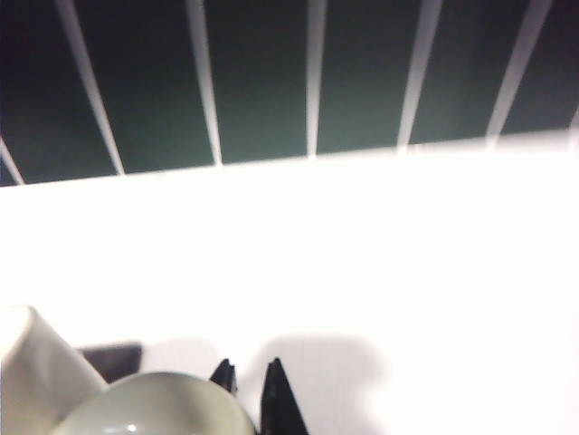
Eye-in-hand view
(1) Compared with the point at (302, 330), is the point at (208, 270) closer to the camera?
1. Yes
2. No
Solution: 2.
